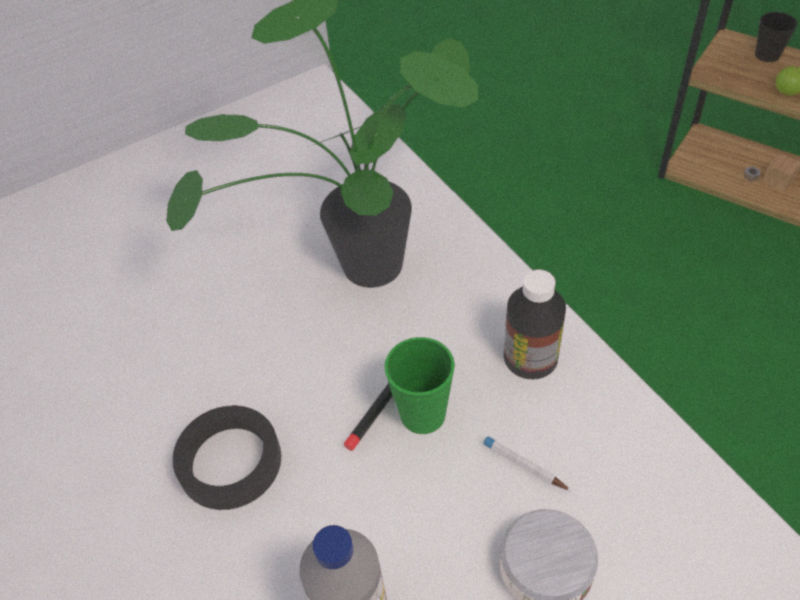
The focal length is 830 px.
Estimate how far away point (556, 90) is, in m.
2.240
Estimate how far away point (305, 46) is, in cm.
121.9
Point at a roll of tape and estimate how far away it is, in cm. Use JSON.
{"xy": [237, 489], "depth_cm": 79.6}
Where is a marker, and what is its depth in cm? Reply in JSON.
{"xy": [368, 419], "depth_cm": 85.0}
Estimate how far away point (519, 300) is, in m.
0.818
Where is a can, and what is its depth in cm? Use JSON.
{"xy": [548, 557], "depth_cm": 72.5}
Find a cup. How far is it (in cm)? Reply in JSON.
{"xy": [420, 374], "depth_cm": 84.9}
